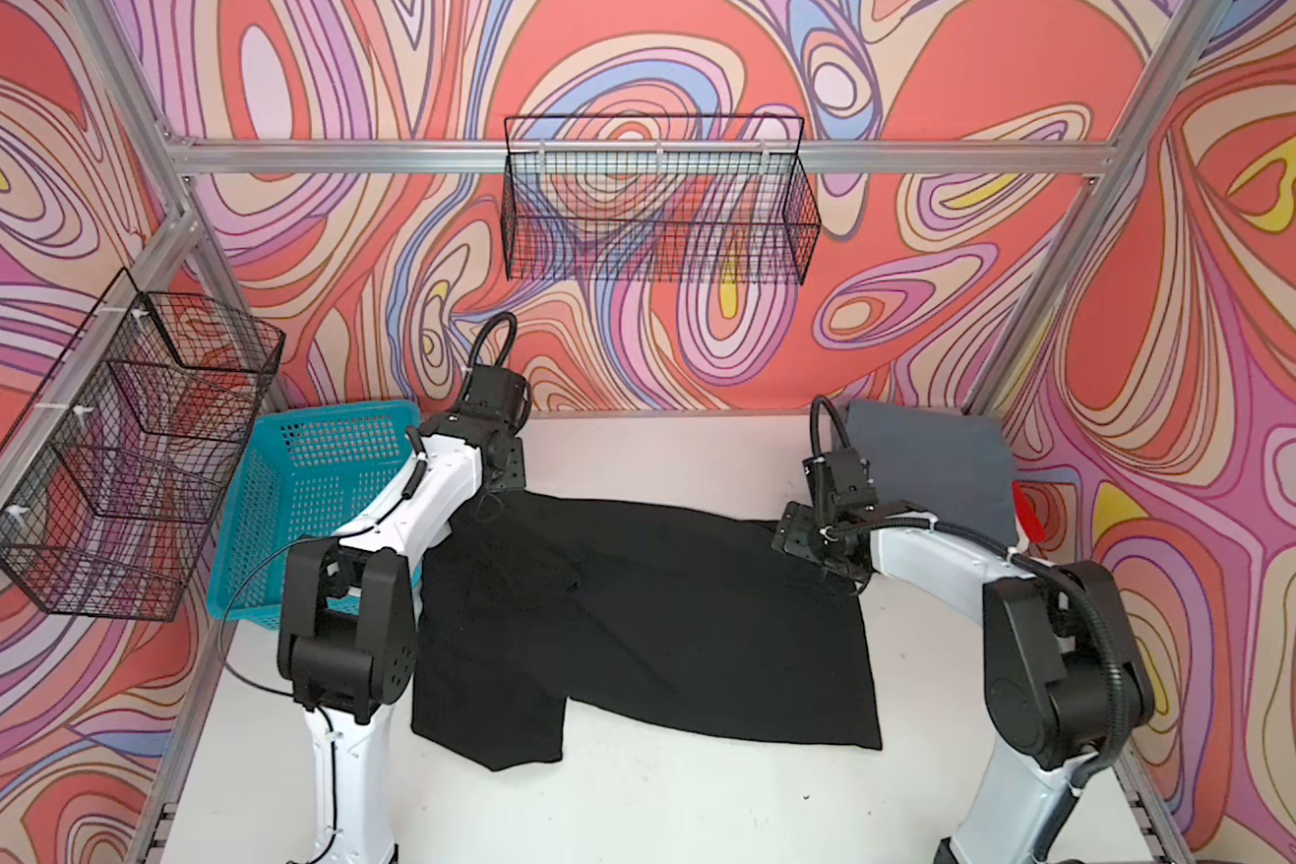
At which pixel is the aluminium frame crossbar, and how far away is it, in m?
(186, 158), 0.911 m
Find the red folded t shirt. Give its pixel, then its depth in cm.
(1035, 529), 105.8 cm
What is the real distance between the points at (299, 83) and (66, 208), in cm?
30.3
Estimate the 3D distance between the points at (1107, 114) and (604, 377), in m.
0.77
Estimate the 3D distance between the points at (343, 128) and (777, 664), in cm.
86.0
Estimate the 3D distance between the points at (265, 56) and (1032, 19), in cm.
90.1
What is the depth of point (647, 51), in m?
0.86
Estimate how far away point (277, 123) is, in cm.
91.3
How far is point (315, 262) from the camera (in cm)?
105.8
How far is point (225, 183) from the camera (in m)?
0.98
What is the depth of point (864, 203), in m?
1.01
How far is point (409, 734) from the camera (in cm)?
88.7
